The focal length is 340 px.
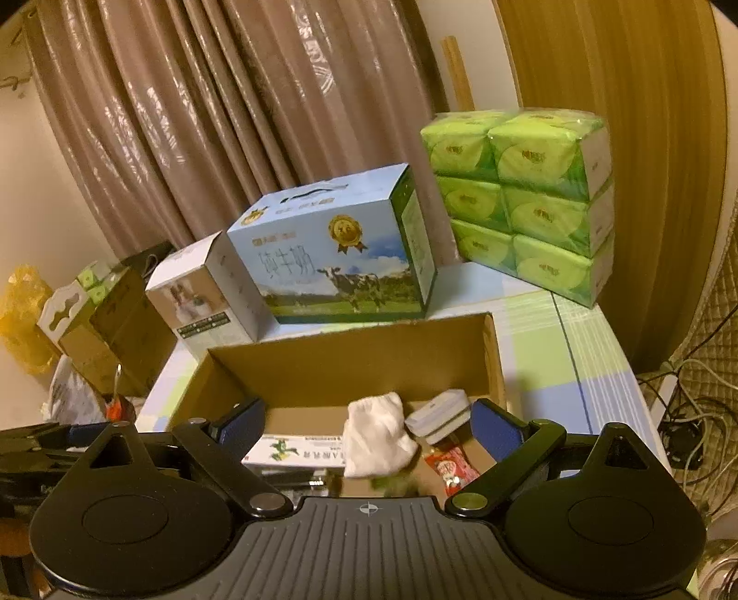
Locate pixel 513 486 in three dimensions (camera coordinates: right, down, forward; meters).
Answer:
(0.030, 0.034, 0.061)

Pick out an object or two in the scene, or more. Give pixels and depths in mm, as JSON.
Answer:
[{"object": "green snack packet", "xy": [392, 483], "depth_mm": 332}, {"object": "cardboard box", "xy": [351, 365], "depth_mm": 370}]

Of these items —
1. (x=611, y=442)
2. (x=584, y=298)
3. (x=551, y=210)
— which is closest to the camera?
(x=611, y=442)

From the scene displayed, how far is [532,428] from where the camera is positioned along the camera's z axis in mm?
90

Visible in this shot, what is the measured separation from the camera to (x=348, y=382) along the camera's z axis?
0.392m

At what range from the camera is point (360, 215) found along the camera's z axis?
41.3cm

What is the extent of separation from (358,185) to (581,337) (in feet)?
1.184

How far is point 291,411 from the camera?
449 millimetres

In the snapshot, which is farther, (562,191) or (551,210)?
(551,210)

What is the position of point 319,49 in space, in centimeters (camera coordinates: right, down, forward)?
(-16.7, -94.0, 92.2)

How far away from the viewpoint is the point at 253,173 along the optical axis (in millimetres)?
1251

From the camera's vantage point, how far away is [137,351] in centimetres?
109.4

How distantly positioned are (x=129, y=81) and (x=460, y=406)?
1683 mm

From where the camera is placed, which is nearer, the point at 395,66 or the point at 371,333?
the point at 371,333

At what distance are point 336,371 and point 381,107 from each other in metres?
1.132

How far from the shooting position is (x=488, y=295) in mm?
504

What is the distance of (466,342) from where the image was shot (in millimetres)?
319

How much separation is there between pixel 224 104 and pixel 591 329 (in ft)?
4.534
